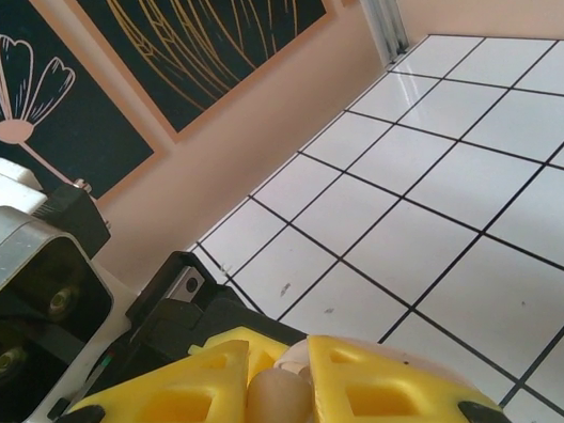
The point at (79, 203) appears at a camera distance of 12 cm.
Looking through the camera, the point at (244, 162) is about 68 cm away.
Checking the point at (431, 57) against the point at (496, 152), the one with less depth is the point at (496, 152).
